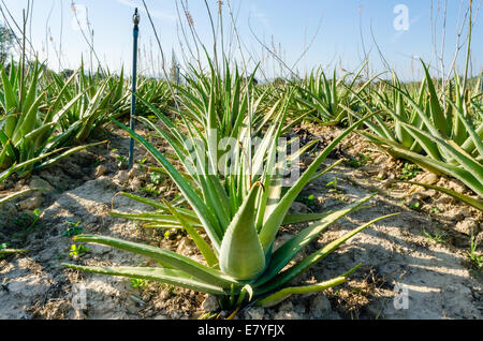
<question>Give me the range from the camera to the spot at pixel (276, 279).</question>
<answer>1.55 metres or so.</answer>
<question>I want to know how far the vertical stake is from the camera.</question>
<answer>Roughly 2.41 metres.</answer>
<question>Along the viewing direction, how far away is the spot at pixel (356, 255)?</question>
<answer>It's roughly 1.87 metres from the lens.</answer>
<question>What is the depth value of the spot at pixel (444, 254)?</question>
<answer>About 1.84 metres.</answer>
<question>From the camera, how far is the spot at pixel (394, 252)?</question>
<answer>1.87 metres from the camera.</answer>
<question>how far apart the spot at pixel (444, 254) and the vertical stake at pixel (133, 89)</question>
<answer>They're about 2.03 metres apart.</answer>
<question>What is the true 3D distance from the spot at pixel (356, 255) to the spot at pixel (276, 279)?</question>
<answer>I get 0.54 metres.</answer>
